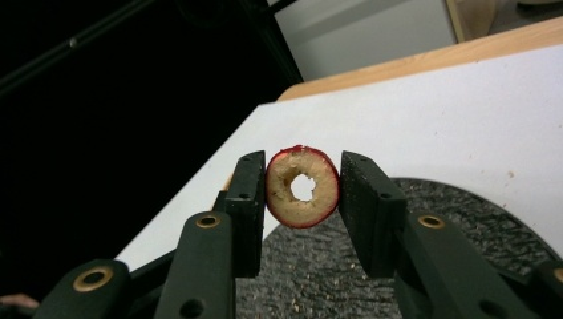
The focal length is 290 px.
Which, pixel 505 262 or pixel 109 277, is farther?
pixel 505 262

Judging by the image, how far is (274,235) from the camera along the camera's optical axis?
0.833 feet

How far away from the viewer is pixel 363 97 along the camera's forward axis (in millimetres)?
400

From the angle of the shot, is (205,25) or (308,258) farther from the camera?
(205,25)

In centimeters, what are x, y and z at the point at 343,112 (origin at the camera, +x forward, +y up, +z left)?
(40.2, 6.5, -8.7)

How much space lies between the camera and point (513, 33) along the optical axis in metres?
0.340

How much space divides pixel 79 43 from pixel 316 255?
1153 millimetres

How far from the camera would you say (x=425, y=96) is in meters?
0.320

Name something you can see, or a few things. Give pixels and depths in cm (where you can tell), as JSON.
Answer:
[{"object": "red fruit ring", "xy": [303, 186]}, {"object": "plate", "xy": [319, 279], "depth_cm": 21.0}]

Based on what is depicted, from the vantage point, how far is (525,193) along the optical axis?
0.182 metres

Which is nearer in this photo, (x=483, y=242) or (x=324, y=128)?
(x=483, y=242)

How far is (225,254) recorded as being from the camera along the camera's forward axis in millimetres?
59

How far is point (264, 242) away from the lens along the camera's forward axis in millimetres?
253

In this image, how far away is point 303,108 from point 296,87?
0.523 ft

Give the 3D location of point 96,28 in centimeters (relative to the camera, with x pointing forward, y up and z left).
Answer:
(101.8, 46.4, 65.7)

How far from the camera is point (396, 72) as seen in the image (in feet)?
1.402

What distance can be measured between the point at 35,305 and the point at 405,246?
11.38 inches

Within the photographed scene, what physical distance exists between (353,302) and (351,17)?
1529 millimetres
